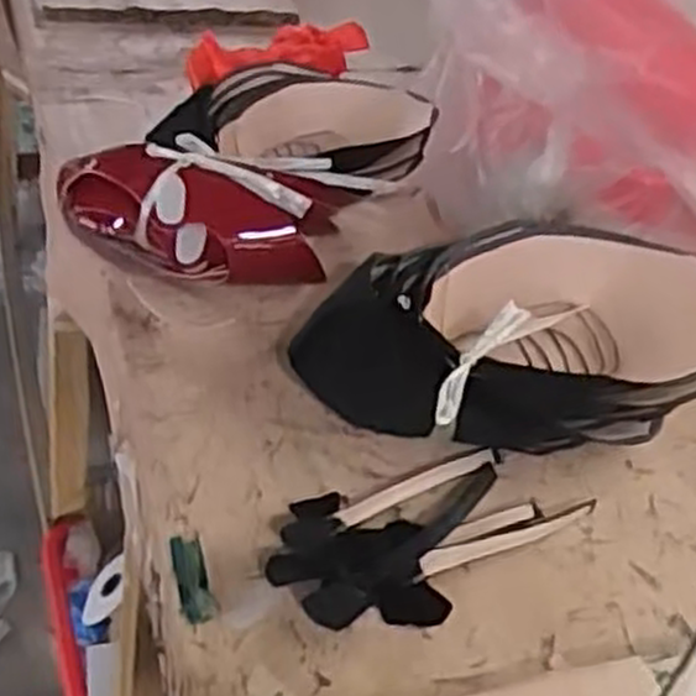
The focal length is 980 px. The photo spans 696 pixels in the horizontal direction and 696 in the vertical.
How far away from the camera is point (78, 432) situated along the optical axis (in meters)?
1.10

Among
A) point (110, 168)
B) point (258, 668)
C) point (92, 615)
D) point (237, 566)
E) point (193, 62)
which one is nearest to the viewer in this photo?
point (258, 668)

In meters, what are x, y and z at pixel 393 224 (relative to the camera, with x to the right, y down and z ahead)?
(0.040, -0.109, 0.861)

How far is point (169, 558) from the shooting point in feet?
1.82

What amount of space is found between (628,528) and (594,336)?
14.6 centimetres

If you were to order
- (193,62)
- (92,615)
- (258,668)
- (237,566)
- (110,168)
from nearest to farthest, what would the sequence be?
(258,668) → (237,566) → (110,168) → (193,62) → (92,615)

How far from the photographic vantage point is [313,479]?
60.9cm

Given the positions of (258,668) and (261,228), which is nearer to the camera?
(258,668)

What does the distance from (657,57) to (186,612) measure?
490 millimetres

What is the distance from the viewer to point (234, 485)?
596 mm

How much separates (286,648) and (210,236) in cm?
31.1

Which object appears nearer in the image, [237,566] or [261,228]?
[237,566]

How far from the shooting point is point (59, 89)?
3.074 ft

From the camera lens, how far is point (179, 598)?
530mm

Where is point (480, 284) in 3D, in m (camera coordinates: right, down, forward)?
(0.094, -0.045, 0.700)

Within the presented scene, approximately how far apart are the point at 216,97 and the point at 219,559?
1.278 ft

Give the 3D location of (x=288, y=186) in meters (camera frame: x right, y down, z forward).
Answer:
(-0.045, -0.122, 0.733)

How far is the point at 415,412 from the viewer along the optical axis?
25.14 inches

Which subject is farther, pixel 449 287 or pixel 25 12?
pixel 25 12

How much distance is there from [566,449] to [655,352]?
96mm

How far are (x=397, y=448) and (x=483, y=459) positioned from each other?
5.6cm

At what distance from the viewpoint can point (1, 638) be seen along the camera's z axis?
4.233 ft

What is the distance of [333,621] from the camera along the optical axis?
509mm
